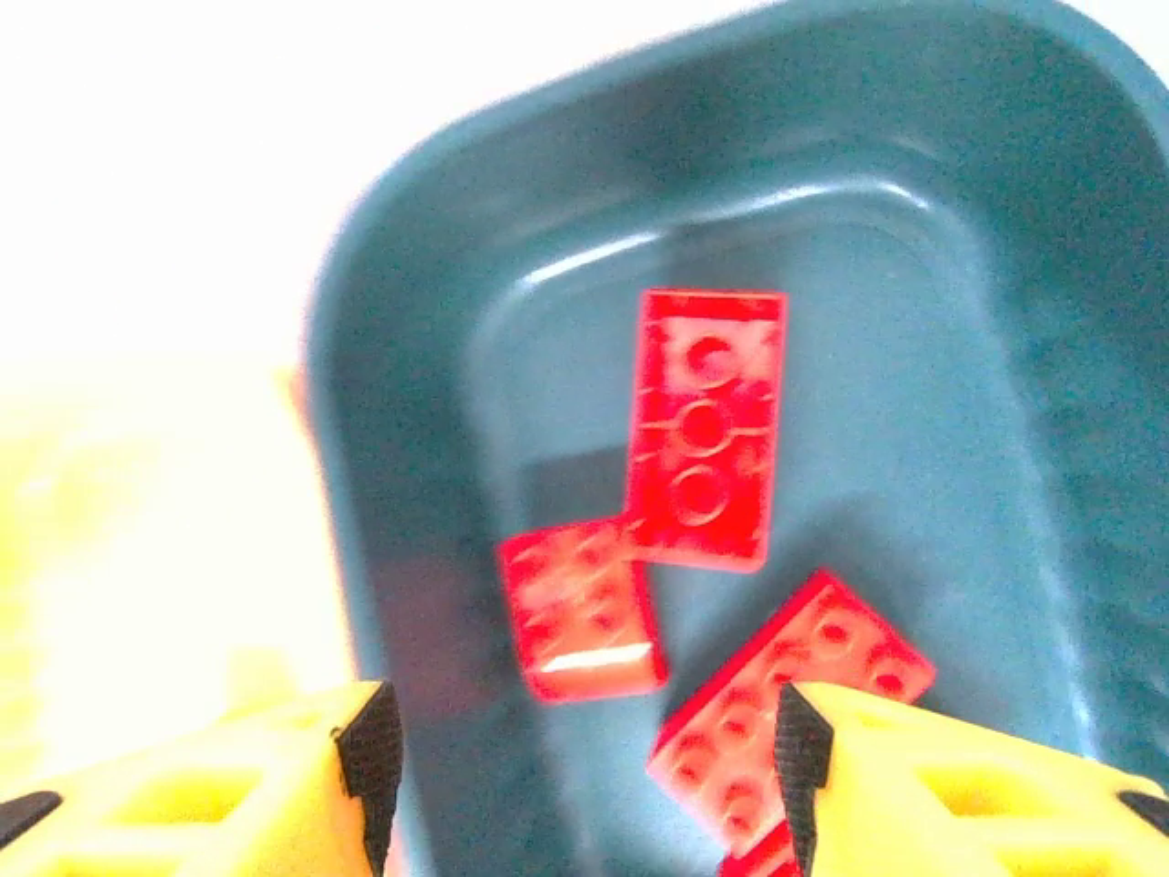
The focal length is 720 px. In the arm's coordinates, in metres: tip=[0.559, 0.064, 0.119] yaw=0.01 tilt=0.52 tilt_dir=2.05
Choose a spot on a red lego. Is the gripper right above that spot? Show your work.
Red lego: pixel (574, 580)
Spot straight below the gripper: (682, 583)
Offset right in the picture: about -0.024 m
Offset up in the picture: about 0.003 m
Picture right, in the arm's axes = (cos(yaw), sin(yaw)) = (cos(0.01), sin(0.01)) = (1.000, 0.010)
Picture up, in the arm's axes = (-sin(yaw), cos(yaw)) = (-0.010, 1.000)
Move = offset right * picture right + offset up * picture up = -0.024 * (1.000, 0.010) + 0.003 * (-0.010, 1.000) = (-0.024, 0.003) m
Goal = tip + move = (0.559, 0.064) + (-0.024, 0.003) = (0.535, 0.067) m
Length of the move = sqrt((-0.024)^2 + 0.003^2) = 0.024 m
Lined up (within 0.02 m)? 0.024 >= 0.02, so no
